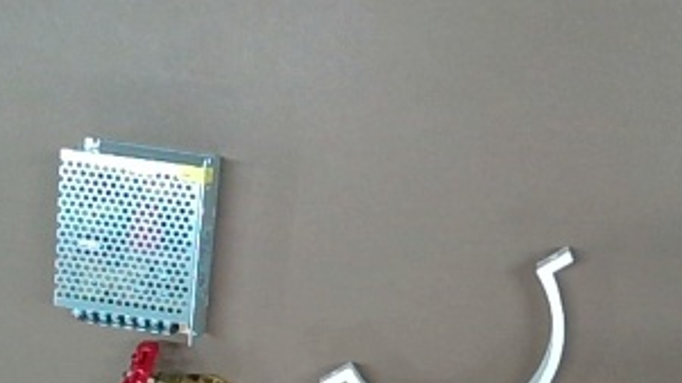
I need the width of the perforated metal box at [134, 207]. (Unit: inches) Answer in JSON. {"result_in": 4.1}
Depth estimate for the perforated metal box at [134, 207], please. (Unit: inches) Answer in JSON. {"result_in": 23.2}
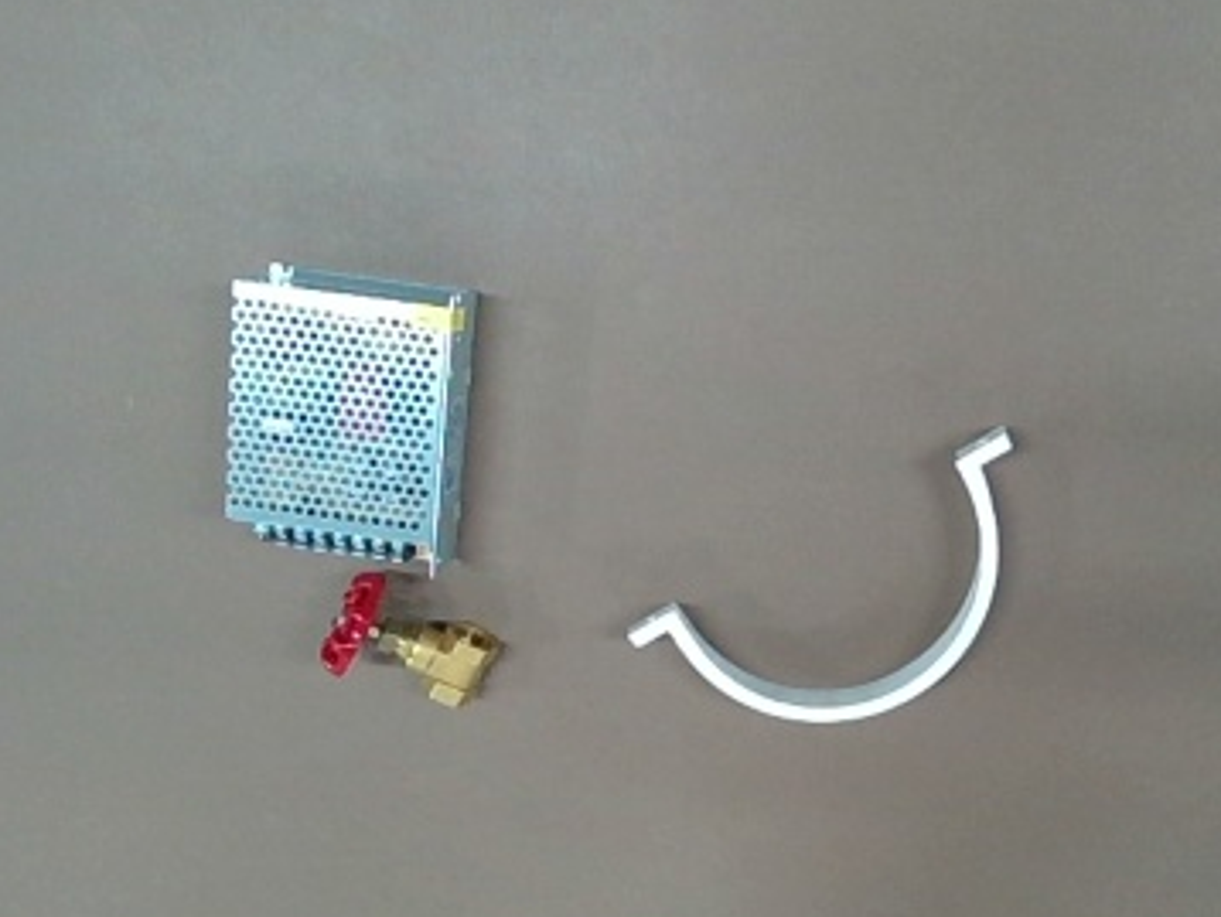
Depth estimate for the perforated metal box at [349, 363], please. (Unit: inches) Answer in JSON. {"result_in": 23.0}
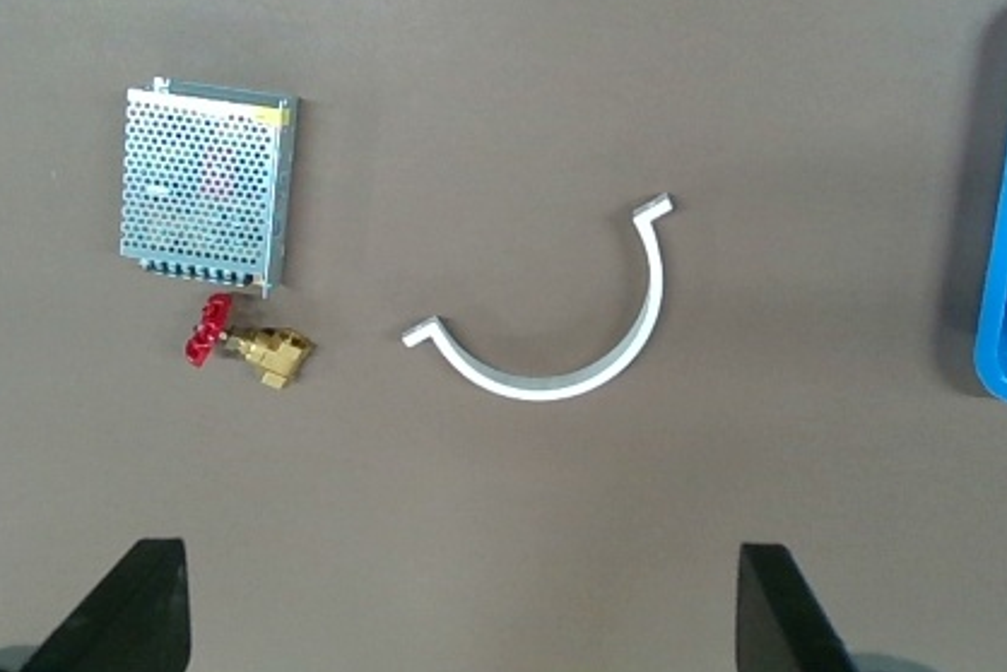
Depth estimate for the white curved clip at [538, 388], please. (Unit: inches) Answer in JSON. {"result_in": 24.8}
